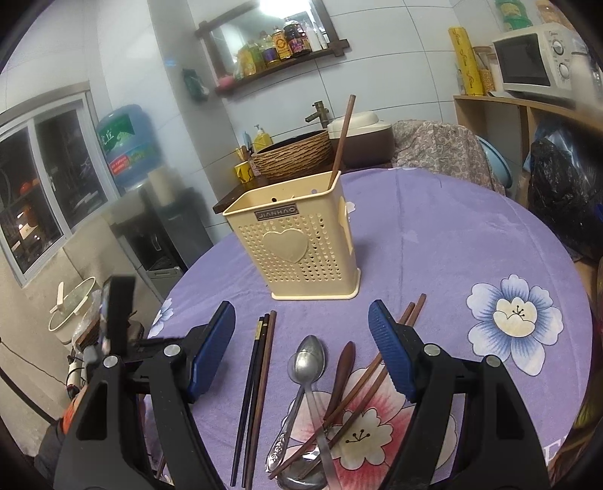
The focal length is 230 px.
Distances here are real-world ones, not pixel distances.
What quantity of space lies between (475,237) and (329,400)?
318 millimetres

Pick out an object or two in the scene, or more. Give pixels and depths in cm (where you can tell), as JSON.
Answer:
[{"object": "microwave", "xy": [527, 66]}, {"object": "wicker basket", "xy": [294, 155], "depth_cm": 84.5}, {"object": "wooden spoon", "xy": [343, 373], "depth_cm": 20.5}, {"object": "round table", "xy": [471, 241], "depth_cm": 29.3}]

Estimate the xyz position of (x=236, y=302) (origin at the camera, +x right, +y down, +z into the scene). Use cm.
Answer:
(-10.8, 9.8, 36.5)

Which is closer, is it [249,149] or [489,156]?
[489,156]

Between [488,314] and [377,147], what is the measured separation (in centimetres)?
66.0

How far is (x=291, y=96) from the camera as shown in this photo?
3.508 feet

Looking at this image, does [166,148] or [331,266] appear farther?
[166,148]

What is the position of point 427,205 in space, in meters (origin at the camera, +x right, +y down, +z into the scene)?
(0.253, -0.076, 0.415)

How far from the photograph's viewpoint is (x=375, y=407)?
17.0 centimetres

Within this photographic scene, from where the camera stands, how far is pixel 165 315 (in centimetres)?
39.4

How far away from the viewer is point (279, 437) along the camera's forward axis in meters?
0.165

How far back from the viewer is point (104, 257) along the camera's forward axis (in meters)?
0.839

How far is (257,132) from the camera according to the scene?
1182 mm

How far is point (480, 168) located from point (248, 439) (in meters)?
0.993

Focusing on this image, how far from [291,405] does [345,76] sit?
129.9 cm

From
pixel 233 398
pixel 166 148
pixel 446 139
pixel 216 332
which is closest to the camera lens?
pixel 216 332

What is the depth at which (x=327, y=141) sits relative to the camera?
0.878 m

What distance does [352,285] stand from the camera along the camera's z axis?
11.77 inches
